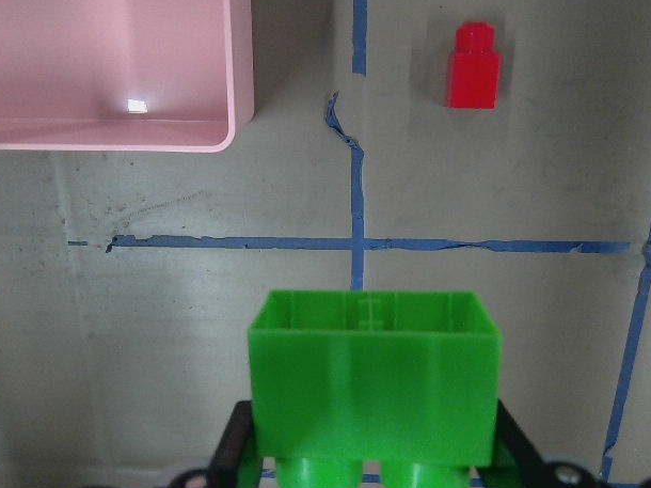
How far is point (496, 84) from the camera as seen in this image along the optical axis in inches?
13.37

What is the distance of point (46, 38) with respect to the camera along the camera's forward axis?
378 millimetres

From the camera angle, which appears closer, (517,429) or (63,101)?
(517,429)

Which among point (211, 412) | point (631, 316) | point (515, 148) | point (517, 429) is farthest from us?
point (211, 412)

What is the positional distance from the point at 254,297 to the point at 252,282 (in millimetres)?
14

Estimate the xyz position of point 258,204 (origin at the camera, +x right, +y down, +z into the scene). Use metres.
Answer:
(-0.055, -0.033, 0.409)

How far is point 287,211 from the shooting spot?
0.409 m

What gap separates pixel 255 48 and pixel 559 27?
0.221 m

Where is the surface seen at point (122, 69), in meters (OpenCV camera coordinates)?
(-0.156, -0.133, 0.381)

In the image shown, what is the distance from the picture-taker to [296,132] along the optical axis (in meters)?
0.389

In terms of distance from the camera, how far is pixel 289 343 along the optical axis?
12.1 centimetres

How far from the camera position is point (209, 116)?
38.7 cm

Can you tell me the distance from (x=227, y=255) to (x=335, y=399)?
31.5cm

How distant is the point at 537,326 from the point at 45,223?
1.415 ft

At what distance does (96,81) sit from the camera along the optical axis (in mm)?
385

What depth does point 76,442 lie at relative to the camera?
0.497m

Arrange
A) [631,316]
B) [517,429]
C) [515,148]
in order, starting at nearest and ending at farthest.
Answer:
[517,429] → [515,148] → [631,316]

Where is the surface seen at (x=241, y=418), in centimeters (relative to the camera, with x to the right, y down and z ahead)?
(-2.3, 4.9, 14.0)

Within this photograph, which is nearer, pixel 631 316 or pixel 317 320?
pixel 317 320

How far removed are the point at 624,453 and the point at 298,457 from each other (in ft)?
1.502

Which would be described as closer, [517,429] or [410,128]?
[517,429]

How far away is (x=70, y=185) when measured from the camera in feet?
1.363

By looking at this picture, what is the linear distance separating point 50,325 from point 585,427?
1.639ft
